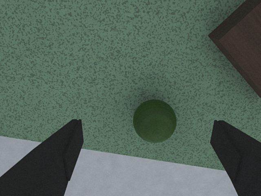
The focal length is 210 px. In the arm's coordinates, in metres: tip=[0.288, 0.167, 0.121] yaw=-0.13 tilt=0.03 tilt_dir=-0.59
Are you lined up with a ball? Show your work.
Ball: pixel (154, 120)
Where the gripper would land: (139, 81)
Gap right in the picture ≈ 0.012 m
Gap up in the picture ≈ -0.023 m
Picture right, in the arm's axes = (cos(yaw), sin(yaw)) = (cos(-0.13), sin(-0.13)) = (0.992, -0.130)
Picture up, in the arm's axes = (-sin(yaw), cos(yaw)) = (0.130, 0.992)
Move = gap right * picture right + gap up * picture up = 0.012 * (0.992, -0.130) + (-0.023) * (0.130, 0.992) = (0.009, -0.024) m
New position = tip + move = (0.288, 0.167) + (0.009, -0.024) = (0.297, 0.143) m
Distance to move = sqrt(0.009^2 + (-0.024)^2) = 0.026 m
Lined up (within 0.02 m)? 0.026 >= 0.02, so no
